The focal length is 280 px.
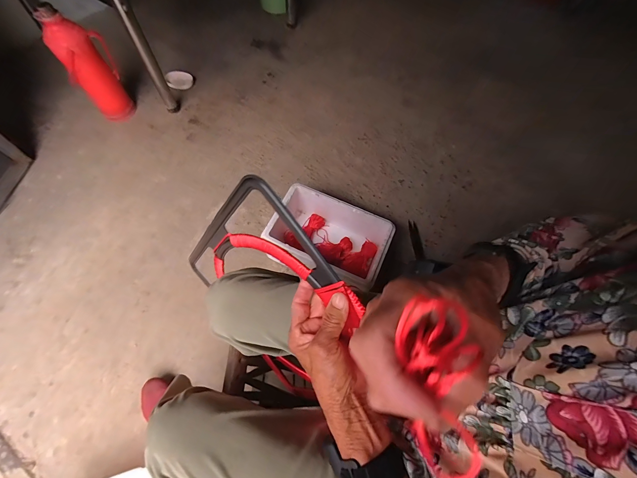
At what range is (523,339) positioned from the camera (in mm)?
207

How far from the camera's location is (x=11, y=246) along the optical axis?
35.61 inches

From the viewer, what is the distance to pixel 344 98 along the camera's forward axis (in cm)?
127.1

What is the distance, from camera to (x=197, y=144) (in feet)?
3.742

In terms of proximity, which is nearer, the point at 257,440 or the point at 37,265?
the point at 257,440

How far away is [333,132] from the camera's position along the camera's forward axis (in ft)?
3.864

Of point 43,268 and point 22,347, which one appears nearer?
point 22,347

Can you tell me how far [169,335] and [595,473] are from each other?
2.859 ft

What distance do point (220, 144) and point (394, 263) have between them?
83.3 centimetres

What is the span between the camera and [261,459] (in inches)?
12.44

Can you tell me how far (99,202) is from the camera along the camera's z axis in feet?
3.259

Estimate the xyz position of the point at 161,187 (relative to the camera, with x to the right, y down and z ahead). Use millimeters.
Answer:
(-579, -189, 1034)

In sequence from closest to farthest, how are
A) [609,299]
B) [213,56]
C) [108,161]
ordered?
[609,299]
[108,161]
[213,56]

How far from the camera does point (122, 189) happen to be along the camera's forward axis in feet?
3.380

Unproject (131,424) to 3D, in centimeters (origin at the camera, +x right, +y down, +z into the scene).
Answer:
(-45.8, 45.4, 68.4)

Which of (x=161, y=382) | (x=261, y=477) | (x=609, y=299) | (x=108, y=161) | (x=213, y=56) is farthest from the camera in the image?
(x=213, y=56)

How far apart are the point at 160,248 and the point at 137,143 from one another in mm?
517

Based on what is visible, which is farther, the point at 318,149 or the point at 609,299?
the point at 318,149

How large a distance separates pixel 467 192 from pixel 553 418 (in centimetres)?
98.1

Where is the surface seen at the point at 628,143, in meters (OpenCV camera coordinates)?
(1.402, -0.433, 1.265)

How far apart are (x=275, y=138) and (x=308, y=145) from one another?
13.8 centimetres

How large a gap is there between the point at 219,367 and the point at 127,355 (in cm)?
25.5

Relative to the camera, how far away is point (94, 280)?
0.859m
